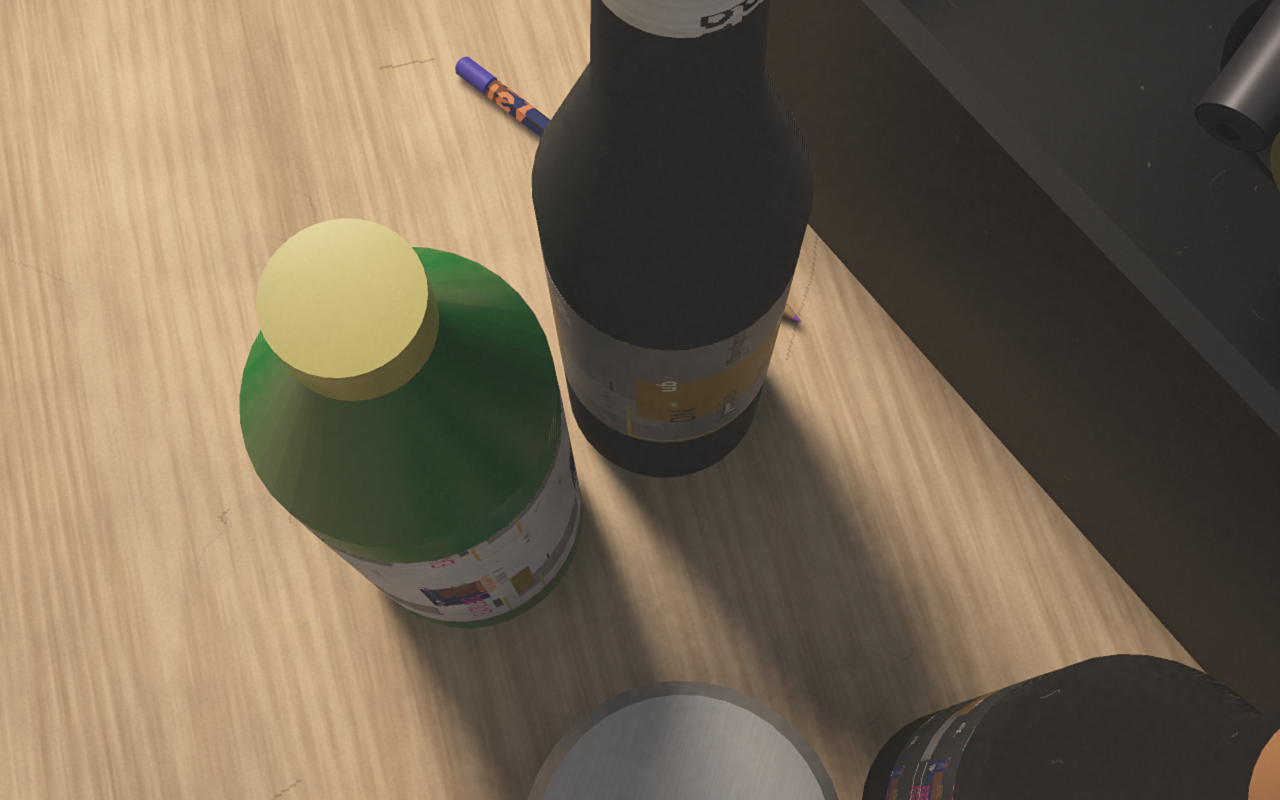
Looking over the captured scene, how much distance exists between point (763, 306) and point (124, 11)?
287 millimetres

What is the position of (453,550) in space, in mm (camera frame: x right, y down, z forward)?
(-40, 33, 280)

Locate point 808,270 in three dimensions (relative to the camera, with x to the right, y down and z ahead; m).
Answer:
(0.054, -0.042, 0.418)

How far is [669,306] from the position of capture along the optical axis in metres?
0.265

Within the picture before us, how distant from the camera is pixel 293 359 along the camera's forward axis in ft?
0.731

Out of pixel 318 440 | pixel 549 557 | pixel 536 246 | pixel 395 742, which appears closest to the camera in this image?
pixel 318 440

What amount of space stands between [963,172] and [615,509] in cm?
14.6

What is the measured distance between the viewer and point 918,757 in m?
0.305

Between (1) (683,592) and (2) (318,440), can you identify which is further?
(1) (683,592)

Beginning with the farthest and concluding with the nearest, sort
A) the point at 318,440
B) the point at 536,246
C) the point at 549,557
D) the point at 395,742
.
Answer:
the point at 536,246 > the point at 395,742 > the point at 549,557 > the point at 318,440

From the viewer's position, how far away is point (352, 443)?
0.813 ft

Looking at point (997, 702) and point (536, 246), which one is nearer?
point (997, 702)

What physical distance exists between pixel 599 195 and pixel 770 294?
51mm

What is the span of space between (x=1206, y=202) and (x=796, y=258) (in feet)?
0.678

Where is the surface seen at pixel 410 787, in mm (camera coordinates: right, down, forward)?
(-66, 111, 370)

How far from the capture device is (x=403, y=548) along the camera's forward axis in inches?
10.58

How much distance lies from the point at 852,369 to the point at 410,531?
18.7cm

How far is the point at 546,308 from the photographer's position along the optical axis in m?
0.415

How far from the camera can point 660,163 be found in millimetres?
234

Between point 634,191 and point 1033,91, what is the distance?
24.3 centimetres

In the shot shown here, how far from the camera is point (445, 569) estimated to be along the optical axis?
11.61 inches

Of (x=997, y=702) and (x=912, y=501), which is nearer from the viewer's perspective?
(x=997, y=702)

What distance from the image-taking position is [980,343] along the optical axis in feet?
1.214
